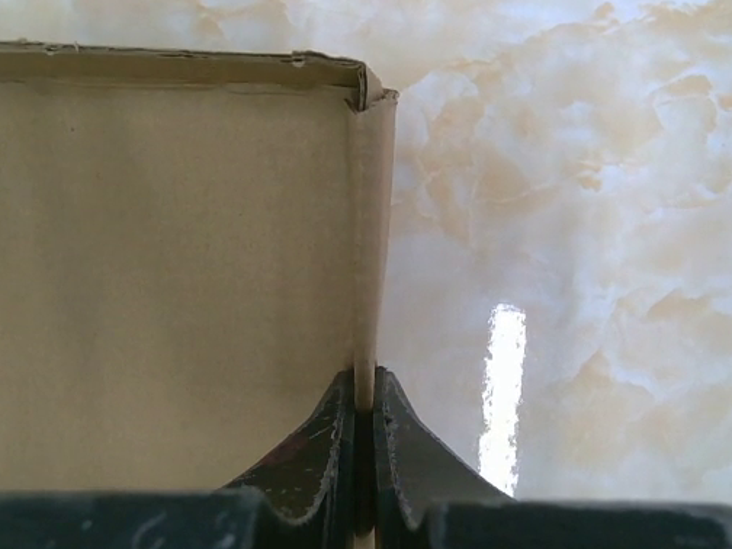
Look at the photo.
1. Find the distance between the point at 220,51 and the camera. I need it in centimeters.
17.8 cm
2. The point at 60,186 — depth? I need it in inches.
6.8 in
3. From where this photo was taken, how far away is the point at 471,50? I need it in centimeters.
17.9 cm
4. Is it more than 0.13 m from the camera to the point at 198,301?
Yes
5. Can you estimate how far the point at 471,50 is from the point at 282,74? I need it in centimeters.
6.0 cm
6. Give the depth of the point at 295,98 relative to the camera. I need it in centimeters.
16.4 cm
